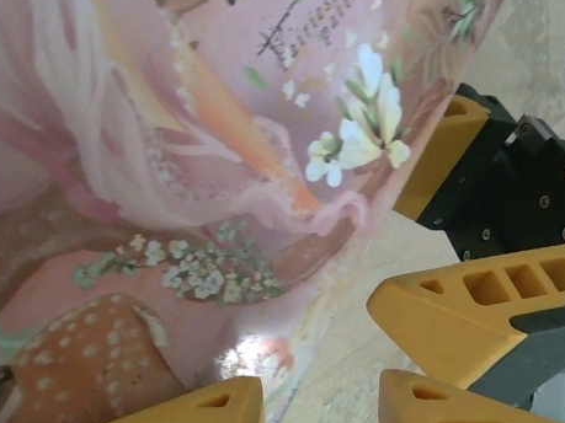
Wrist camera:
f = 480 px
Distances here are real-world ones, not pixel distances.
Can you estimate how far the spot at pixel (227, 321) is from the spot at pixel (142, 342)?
1.8 cm

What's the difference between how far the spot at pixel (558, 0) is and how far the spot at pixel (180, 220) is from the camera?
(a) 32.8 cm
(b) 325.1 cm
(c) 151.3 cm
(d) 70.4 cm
a

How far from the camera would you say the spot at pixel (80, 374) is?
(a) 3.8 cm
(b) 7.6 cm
b

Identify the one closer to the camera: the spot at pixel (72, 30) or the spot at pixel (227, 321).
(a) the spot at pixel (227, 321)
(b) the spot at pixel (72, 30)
b

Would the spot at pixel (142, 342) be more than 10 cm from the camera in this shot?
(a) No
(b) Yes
a

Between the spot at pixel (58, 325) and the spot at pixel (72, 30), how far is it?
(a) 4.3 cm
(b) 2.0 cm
a

